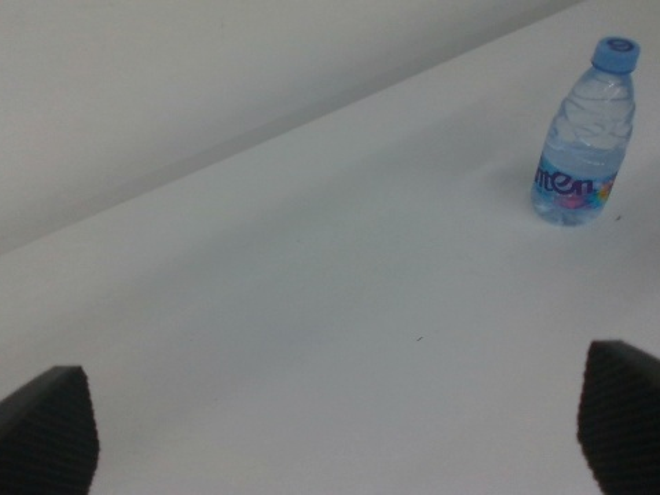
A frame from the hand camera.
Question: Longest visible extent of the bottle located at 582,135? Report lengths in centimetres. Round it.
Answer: 16 cm

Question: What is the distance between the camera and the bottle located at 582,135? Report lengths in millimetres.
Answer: 497 mm

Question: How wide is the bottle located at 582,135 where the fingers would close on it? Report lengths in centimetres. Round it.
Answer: 6 cm

